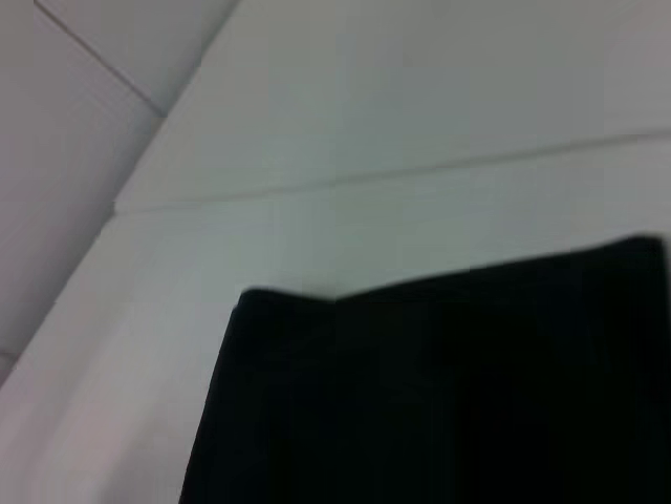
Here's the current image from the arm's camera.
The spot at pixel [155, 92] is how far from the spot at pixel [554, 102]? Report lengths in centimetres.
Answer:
66.4
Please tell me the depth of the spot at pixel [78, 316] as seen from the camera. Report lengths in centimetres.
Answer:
73.8
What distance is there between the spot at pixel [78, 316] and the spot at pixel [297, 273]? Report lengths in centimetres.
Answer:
35.2
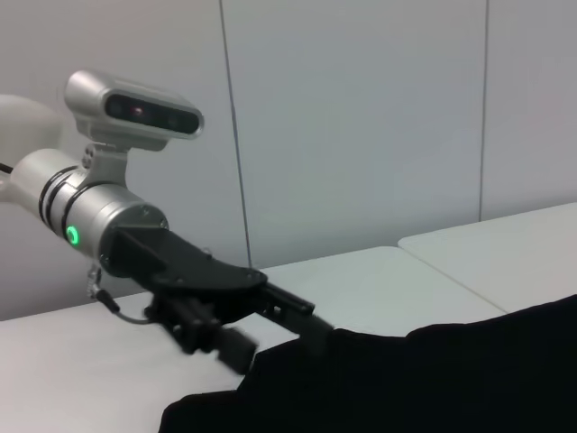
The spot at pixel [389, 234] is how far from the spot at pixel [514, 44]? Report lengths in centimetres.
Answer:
34.6
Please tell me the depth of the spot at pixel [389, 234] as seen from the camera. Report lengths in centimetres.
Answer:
89.6
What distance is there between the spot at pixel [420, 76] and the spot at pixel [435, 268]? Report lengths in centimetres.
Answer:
29.1
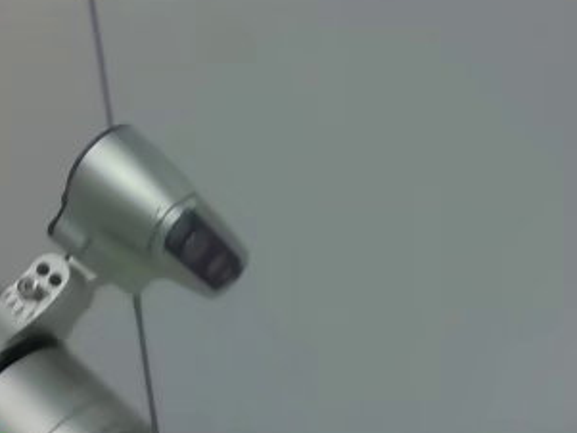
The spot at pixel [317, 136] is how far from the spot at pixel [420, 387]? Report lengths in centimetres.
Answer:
20.0
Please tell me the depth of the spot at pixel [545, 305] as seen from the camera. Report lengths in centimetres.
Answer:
85.0
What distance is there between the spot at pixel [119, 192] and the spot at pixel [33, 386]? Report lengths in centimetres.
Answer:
9.6
